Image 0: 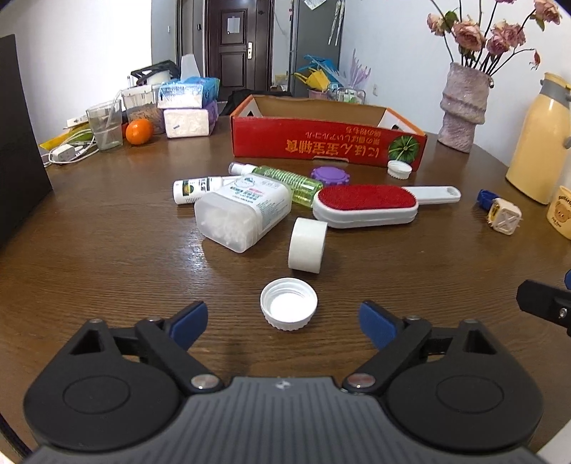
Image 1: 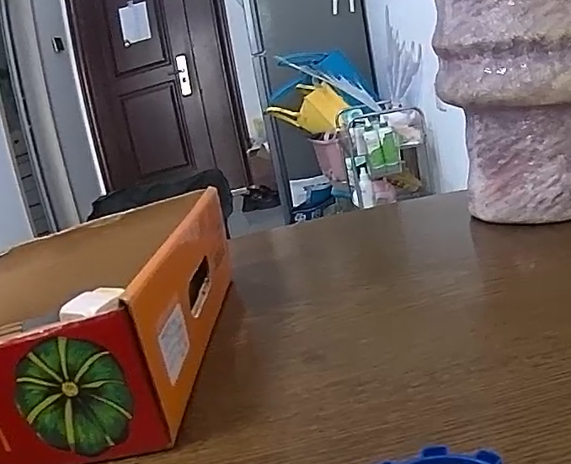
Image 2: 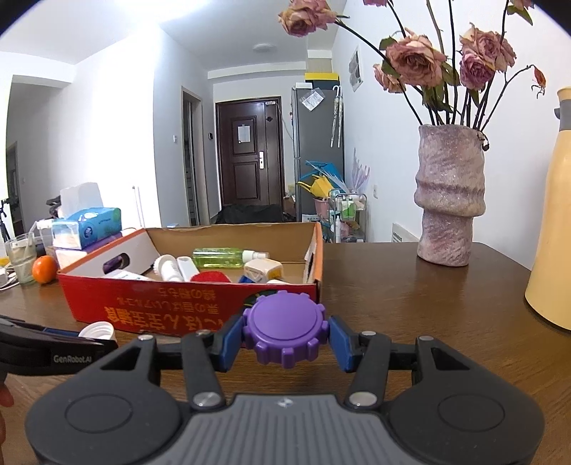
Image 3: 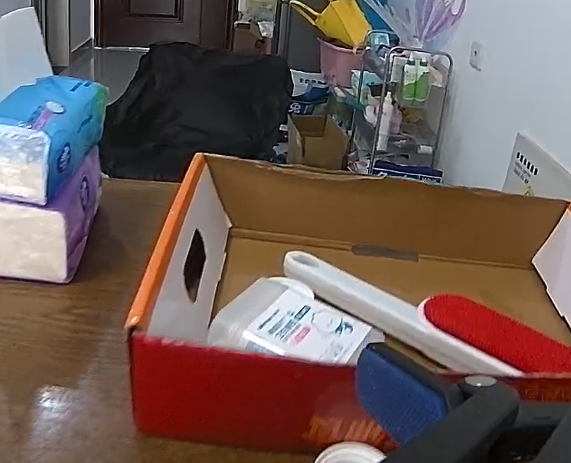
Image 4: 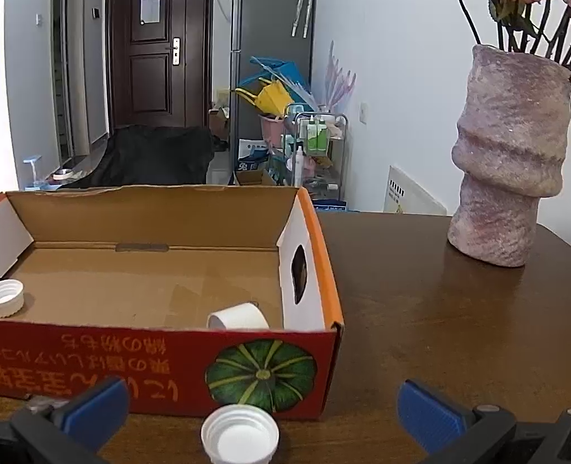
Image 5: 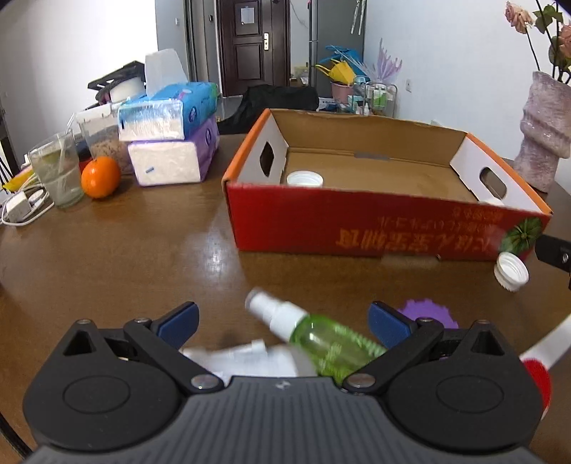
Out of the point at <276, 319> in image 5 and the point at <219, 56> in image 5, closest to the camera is the point at <276, 319> in image 5.
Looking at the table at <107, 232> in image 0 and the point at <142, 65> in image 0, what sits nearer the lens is the table at <107, 232> in image 0.
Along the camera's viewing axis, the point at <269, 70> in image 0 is three hundred ninety-two centimetres out.
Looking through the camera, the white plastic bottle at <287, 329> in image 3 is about thirty centimetres away.
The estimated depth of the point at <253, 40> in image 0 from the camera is three hundred fifty-seven centimetres.
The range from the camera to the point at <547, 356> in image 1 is twenty-six centimetres.
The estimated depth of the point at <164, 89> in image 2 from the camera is two hundred thirty-four centimetres.
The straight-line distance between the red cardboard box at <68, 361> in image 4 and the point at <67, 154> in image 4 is three hundred seventy centimetres.
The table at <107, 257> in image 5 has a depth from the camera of twenty-three centimetres.
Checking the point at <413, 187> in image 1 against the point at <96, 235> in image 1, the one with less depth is the point at <96, 235> in image 1.
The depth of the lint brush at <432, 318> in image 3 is thirty-five centimetres.
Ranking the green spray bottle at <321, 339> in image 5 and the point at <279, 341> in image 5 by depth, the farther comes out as the point at <279, 341> in image 5.
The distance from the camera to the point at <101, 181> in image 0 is thirty-six centimetres.
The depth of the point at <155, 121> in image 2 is two hundred twenty-seven centimetres.
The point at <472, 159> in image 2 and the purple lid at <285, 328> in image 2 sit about forty centimetres from each other.
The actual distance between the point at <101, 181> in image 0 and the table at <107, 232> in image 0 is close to seventeen centimetres.
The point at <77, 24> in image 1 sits four hundred forty-three centimetres from the camera.
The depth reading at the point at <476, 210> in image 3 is forty-six centimetres.
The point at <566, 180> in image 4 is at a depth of sixty-two centimetres.
